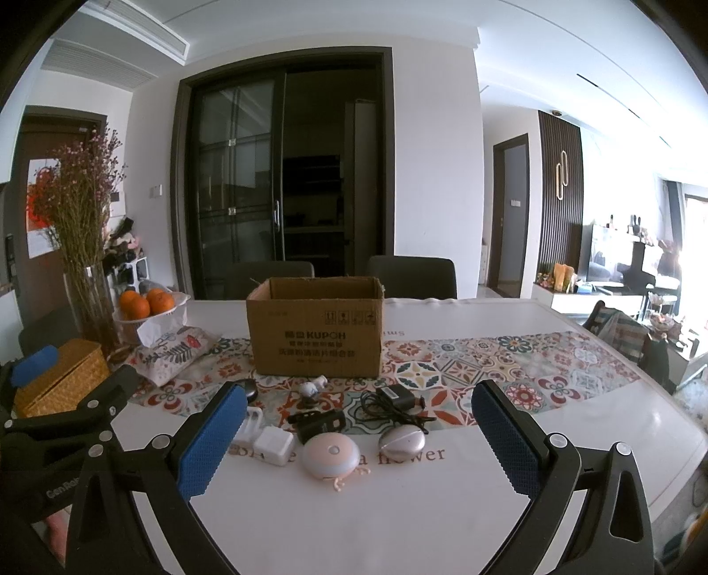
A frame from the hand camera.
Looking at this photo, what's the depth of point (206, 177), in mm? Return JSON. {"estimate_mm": 1591}
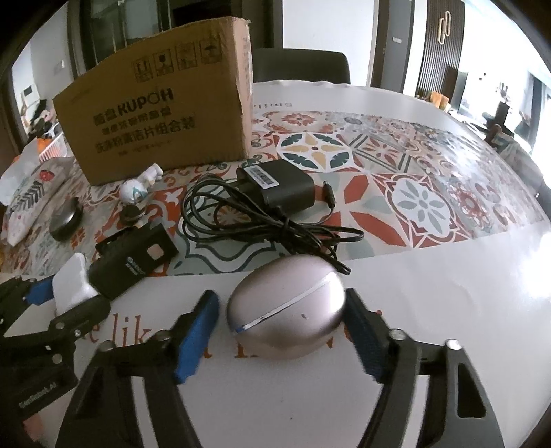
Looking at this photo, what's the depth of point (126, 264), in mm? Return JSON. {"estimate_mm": 113}
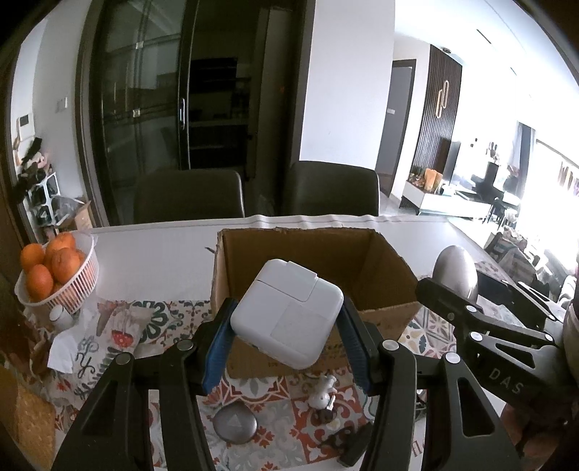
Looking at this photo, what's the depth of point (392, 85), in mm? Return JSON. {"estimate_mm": 2482}
